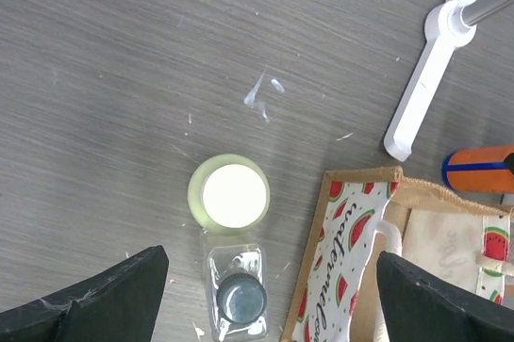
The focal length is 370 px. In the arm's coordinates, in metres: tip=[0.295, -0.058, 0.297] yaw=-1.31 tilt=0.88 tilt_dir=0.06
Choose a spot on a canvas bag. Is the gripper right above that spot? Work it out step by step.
Canvas bag: at (321, 334)
Going straight down, the gripper lands at: (230, 232)
Error right in the picture ≈ 0.095 m
Error up in the picture ≈ -0.106 m
Picture right, in the arm's axes = (cos(yaw), sin(yaw)) = (cos(-1.31), sin(-1.31)) = (0.258, -0.966)
Picture up, in the arm's axes = (-sin(yaw), cos(yaw)) = (0.966, 0.258)
Move = error right * picture right + error up * picture up = 0.095 * (0.258, -0.966) + (-0.106) * (0.966, 0.258) = (-0.078, -0.119) m
Target = tip + move = (0.295, -0.058) + (-0.078, -0.119) = (0.217, -0.177) m
Distance to move = sqrt((-0.078)^2 + (-0.119)^2) = 0.142 m
Lined up (within 0.02 m)? 0.142 >= 0.02, so no
